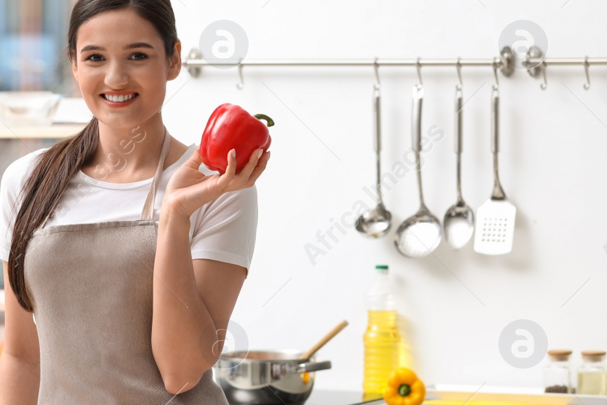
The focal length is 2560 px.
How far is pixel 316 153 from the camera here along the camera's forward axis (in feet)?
18.0

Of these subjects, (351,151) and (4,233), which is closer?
(4,233)

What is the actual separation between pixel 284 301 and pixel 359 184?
1.04ft

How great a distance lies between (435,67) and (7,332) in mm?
2123

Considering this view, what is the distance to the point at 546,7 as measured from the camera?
5165 millimetres

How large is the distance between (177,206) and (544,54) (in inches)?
94.1

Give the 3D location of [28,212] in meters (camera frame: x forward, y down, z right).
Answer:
(3.25, 0.01, -0.35)

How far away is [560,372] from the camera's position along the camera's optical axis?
16.5ft

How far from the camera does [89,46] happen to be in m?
3.12

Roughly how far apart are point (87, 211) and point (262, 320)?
2349 millimetres

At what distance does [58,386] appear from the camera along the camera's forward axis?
3.16 m

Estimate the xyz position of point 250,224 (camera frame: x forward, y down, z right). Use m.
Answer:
(3.13, 0.03, -0.07)

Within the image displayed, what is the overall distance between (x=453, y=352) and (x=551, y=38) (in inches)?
26.8

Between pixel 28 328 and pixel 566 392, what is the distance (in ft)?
6.24

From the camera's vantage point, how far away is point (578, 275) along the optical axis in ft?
16.7

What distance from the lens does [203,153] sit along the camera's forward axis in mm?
2934

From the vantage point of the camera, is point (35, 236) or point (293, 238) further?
point (293, 238)

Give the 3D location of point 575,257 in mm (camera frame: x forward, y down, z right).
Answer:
(5112, 110, 545)

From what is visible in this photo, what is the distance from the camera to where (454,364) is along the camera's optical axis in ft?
17.3

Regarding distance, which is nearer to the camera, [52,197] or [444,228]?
[52,197]

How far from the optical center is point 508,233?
16.9ft
